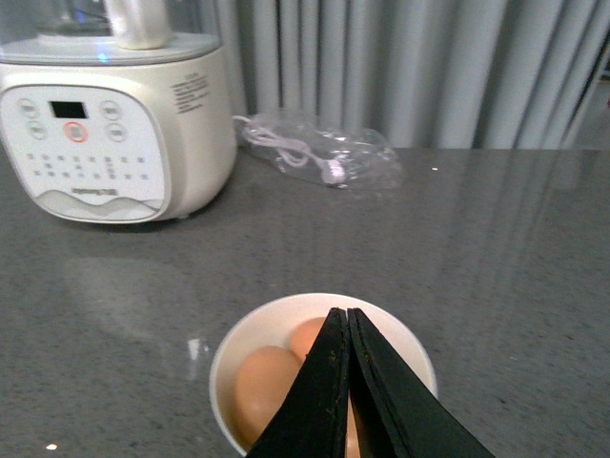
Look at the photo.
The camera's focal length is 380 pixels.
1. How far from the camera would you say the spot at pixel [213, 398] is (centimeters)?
Roughly 19.1 cm from the viewpoint.
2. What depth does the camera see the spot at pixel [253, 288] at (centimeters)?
That's 33.2 cm.
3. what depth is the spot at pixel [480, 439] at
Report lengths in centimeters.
Depth: 22.0 cm.
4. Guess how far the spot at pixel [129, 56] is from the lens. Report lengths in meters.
It's 0.316 m away.
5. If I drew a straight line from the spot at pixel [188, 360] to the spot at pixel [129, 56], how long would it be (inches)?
The distance is about 9.9 in.
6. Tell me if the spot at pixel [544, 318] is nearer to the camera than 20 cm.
no
